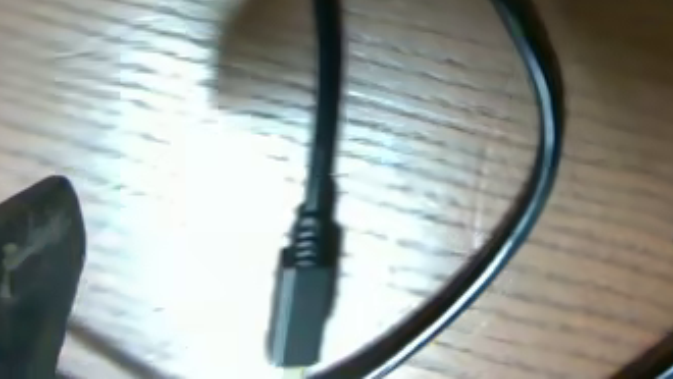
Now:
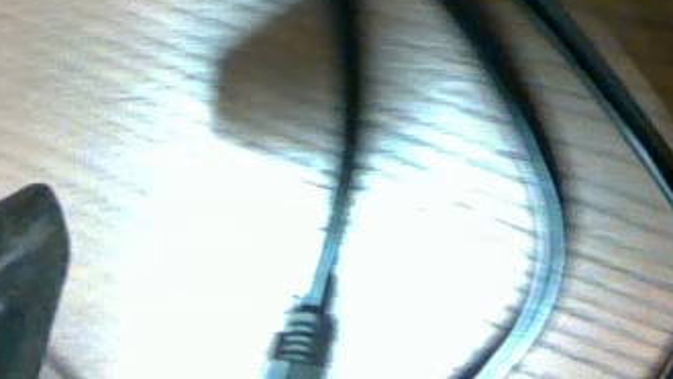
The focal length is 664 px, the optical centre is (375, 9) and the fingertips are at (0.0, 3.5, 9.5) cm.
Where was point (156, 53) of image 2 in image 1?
[149, 14]
